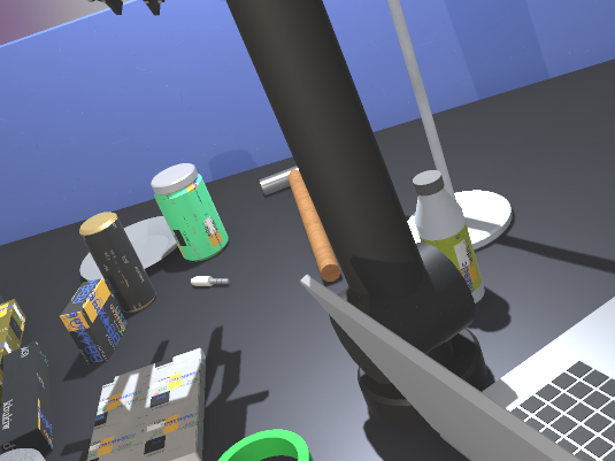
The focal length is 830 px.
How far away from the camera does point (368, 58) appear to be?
4.382 ft

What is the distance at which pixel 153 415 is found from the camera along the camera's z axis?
2.910 ft

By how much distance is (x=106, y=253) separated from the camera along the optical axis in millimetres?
1085

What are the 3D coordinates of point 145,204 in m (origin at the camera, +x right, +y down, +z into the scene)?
(-0.284, -0.046, 1.460)

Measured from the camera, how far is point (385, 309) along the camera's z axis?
714 millimetres

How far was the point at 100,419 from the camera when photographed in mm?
914

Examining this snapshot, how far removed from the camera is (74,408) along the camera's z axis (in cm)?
97.8

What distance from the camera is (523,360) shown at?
789mm

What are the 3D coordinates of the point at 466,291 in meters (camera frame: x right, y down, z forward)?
(0.142, 0.054, 0.739)

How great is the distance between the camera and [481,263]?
953 mm

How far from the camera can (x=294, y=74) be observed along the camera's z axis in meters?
0.65

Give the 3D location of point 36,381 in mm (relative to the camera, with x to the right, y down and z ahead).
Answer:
(-322, 179, 991)
